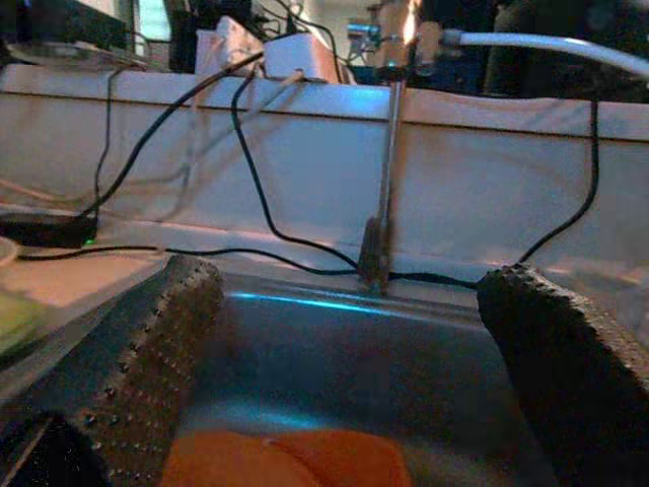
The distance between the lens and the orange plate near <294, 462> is 35.5cm.
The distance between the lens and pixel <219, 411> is 46.1cm.
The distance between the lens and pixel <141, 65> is 52.4cm.
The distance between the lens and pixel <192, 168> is 52.6cm.
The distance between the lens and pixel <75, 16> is 59.8cm.
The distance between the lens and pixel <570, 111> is 41.5cm.
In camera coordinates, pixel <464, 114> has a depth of 43.7cm.
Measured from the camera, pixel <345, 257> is 49.9cm away.
